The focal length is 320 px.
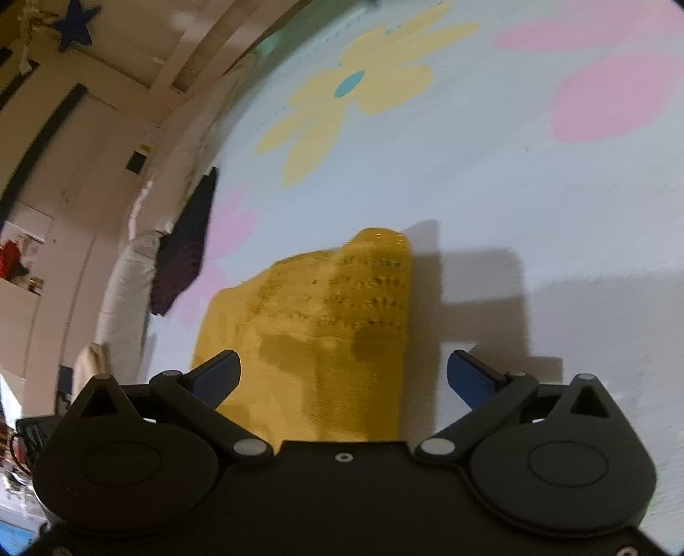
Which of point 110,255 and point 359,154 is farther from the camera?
point 110,255

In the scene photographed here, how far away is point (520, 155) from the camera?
16.2 cm

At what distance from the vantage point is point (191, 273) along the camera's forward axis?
45.2cm

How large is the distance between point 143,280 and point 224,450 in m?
0.683

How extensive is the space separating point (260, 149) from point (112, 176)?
2.375 ft

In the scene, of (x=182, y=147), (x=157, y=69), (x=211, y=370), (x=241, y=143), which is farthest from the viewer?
(x=157, y=69)

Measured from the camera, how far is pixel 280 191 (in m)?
0.347

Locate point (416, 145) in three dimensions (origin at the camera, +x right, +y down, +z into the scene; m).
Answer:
(0.053, -0.106, 0.225)

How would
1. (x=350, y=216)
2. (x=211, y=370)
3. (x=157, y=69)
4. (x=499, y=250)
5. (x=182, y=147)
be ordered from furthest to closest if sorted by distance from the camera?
1. (x=157, y=69)
2. (x=182, y=147)
3. (x=350, y=216)
4. (x=499, y=250)
5. (x=211, y=370)

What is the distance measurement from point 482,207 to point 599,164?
0.078 metres

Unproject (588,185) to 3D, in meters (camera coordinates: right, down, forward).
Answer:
(0.129, -0.052, 0.128)

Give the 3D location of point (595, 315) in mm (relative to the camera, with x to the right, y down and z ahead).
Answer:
(114, 15, 113)

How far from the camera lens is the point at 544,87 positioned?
0.157 metres

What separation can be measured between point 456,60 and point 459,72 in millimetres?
20

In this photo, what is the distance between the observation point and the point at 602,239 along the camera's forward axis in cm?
11.8

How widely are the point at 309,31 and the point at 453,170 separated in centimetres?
63.8

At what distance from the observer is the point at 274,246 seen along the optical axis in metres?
0.314

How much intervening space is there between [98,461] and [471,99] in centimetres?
27.5

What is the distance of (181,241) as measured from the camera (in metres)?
0.532

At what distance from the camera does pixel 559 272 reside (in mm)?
132

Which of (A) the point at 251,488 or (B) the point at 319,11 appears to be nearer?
(A) the point at 251,488

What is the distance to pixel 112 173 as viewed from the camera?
78.1 cm

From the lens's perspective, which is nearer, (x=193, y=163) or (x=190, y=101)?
(x=193, y=163)
